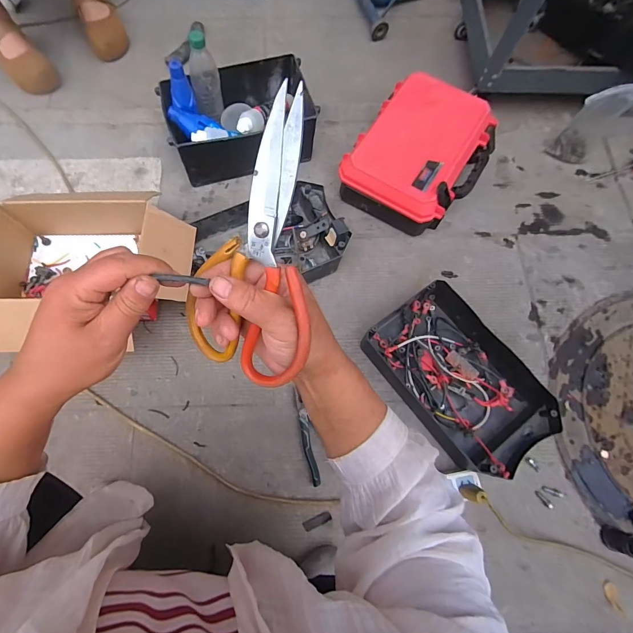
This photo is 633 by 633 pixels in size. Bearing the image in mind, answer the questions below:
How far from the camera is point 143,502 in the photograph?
0.40m

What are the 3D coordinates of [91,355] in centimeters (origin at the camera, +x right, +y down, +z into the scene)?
(-15.5, 2.8, 21.8)

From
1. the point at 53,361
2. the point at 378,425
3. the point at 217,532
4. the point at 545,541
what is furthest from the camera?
the point at 545,541

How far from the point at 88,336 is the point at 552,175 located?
3.705ft

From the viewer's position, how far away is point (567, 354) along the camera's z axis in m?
0.81

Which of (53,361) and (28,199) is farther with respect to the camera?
(28,199)

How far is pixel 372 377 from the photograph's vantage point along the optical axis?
2.375ft

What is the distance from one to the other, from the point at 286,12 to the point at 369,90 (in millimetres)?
380

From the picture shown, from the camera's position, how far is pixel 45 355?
0.21 meters

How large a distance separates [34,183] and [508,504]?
1.32m

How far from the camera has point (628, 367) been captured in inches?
32.39

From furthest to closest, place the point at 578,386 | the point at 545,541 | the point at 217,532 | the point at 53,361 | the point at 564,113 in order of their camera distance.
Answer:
the point at 564,113, the point at 578,386, the point at 545,541, the point at 217,532, the point at 53,361

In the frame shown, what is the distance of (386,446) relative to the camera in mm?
301

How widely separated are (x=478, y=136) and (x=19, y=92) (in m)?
1.20

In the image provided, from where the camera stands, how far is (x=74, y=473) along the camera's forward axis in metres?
0.62

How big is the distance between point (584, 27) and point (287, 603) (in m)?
1.44

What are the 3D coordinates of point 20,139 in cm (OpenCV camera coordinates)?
(-78.4, -46.4, 86.0)

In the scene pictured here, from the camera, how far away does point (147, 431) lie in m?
0.66

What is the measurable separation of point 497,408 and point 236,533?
587 mm

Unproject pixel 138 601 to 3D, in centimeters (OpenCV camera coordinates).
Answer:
(-13.3, 21.3, 23.0)

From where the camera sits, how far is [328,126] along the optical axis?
96.2 cm

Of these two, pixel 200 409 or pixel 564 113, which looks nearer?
pixel 200 409

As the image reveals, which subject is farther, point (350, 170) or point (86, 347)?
point (350, 170)
